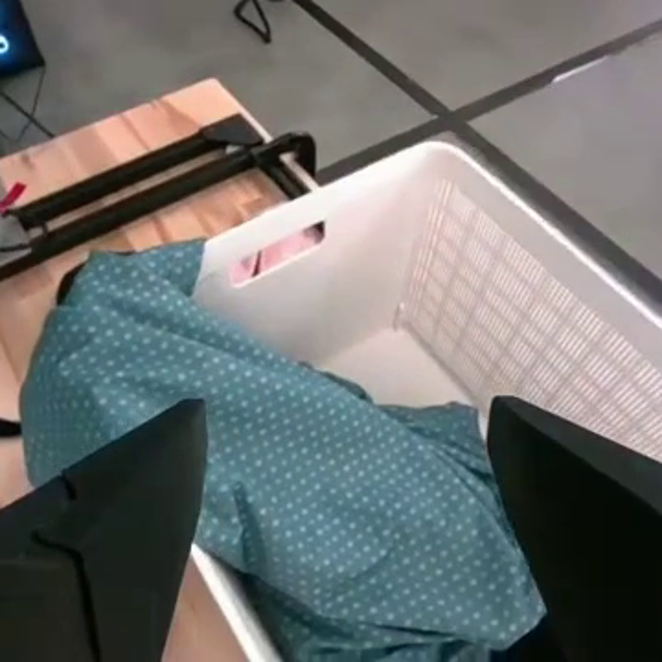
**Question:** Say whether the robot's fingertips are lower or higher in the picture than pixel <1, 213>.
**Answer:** Lower.

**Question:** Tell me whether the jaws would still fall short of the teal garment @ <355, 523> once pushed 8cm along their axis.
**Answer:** Yes.

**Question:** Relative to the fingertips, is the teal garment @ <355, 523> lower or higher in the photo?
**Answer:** Lower.

